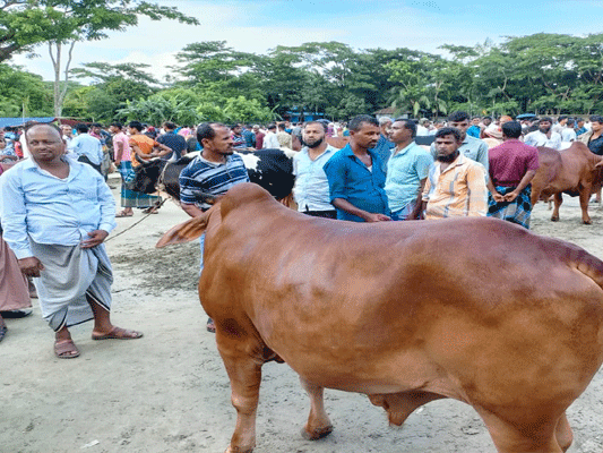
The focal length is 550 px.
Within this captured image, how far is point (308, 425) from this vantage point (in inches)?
118

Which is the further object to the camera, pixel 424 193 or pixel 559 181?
pixel 559 181

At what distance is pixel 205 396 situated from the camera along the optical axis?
11.6 ft

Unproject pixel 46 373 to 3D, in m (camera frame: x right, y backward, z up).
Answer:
(-1.79, -4.03, -1.04)

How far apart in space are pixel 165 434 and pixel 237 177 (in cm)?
197

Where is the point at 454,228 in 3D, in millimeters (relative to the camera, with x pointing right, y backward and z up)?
(542, -1916, -6)

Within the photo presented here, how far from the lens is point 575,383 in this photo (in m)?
1.72

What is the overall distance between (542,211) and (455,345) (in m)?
9.35

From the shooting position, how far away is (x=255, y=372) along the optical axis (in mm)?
2723

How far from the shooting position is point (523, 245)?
1.81m

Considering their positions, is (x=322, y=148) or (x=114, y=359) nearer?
(x=114, y=359)

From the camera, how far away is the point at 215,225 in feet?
9.12

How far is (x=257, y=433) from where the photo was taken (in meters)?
3.09

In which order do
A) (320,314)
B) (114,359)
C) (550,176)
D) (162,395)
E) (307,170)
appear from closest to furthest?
(320,314) < (162,395) < (114,359) < (307,170) < (550,176)

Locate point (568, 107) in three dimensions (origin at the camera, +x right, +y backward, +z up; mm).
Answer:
(19140, -38132, 8571)

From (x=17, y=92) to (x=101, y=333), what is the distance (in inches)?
1048

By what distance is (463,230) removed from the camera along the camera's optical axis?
1.89 metres

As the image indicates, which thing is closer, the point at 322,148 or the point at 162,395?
the point at 162,395

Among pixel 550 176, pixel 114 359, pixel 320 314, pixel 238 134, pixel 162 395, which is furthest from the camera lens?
pixel 238 134

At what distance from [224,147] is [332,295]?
2.38 m

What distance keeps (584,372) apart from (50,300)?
12.2ft

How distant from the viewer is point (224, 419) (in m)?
3.24

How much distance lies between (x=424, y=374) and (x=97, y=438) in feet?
6.74
